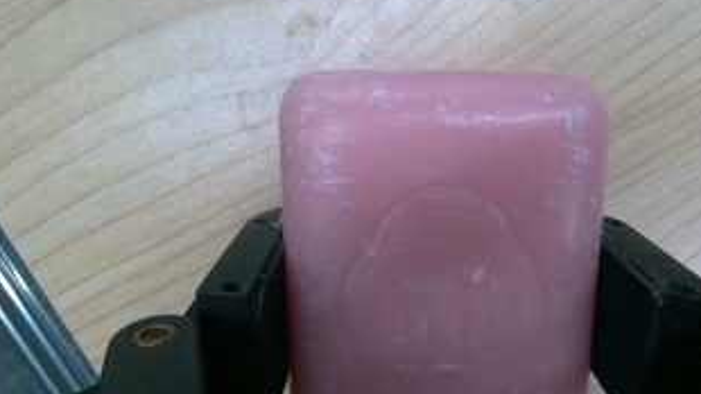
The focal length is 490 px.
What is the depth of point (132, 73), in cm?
11.7
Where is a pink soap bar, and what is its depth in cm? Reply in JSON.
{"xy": [444, 164], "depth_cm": 7.6}
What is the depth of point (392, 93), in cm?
7.5
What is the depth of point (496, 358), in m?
0.082
